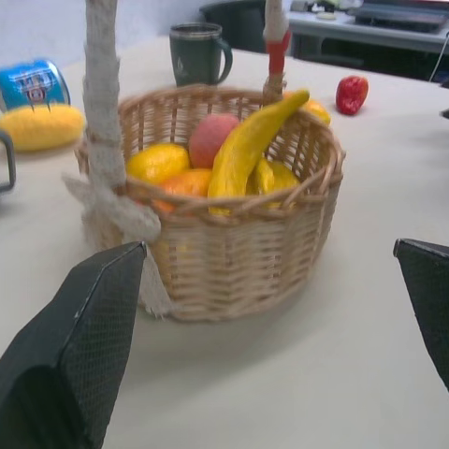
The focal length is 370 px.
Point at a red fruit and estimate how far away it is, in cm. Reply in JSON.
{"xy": [353, 89], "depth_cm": 56.4}
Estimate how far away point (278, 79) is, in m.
0.315
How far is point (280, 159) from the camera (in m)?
0.352
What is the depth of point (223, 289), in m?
0.233
